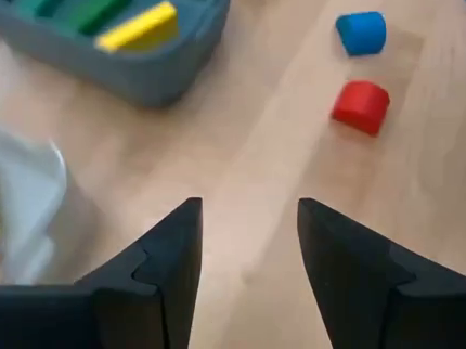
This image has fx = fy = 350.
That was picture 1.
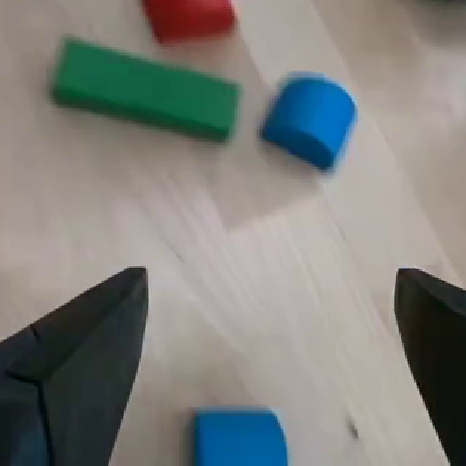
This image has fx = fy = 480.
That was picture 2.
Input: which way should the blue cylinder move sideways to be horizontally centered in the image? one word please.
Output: left
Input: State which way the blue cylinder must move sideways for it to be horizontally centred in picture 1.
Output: left
